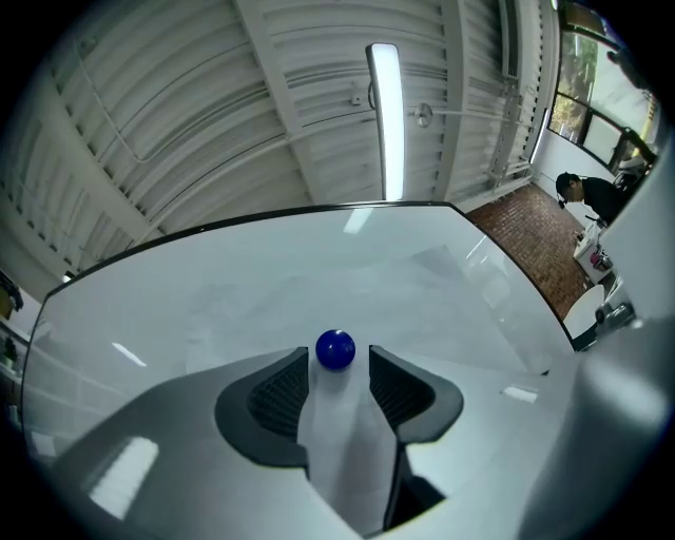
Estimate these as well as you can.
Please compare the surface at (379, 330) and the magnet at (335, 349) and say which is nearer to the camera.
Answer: the magnet at (335, 349)
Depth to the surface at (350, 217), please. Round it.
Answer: 23 cm
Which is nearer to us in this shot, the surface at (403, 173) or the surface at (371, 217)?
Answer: the surface at (371, 217)
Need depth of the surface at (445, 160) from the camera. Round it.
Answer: 154 cm
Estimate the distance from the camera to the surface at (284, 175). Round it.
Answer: 118 cm
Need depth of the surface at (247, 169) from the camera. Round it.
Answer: 102 cm
